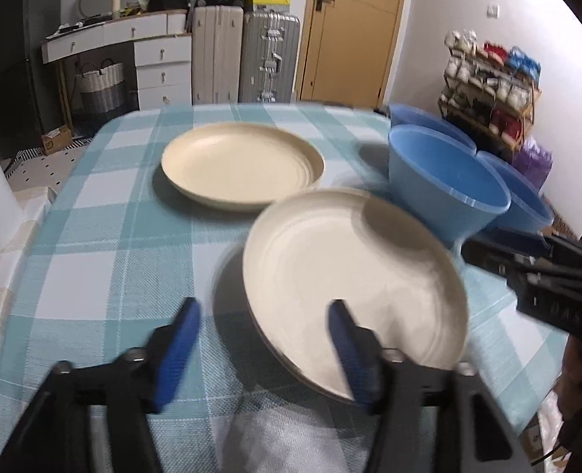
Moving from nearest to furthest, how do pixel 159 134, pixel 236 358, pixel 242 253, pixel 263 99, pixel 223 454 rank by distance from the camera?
pixel 223 454 → pixel 236 358 → pixel 242 253 → pixel 159 134 → pixel 263 99

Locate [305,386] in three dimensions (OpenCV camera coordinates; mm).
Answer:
(13, 114, 177)

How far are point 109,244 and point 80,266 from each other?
0.043m

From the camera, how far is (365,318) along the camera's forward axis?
0.731ft

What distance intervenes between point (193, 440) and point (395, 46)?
11.204ft

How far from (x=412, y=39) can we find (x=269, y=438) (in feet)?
11.188

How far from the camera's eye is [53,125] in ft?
4.228

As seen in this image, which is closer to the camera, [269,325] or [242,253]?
[269,325]

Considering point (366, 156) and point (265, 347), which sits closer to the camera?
point (265, 347)

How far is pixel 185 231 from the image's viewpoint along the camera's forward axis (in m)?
0.269

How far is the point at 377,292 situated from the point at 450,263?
9.3 centimetres

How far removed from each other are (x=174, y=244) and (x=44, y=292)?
0.158 meters

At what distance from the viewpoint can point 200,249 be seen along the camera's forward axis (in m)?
0.254

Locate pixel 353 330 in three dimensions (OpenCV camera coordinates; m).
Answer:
(0.024, 0.035, 0.092)

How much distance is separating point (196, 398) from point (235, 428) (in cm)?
3.6

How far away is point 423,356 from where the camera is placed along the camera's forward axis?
19.5 centimetres

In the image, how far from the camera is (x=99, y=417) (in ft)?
0.389

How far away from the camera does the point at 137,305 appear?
195 mm

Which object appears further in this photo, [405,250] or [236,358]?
[405,250]

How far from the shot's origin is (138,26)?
3.614 ft

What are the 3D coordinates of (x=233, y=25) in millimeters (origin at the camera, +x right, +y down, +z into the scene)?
(-349, -1456, 1342)

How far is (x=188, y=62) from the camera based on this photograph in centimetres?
145.3

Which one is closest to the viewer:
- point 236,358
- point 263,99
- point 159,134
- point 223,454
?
point 223,454
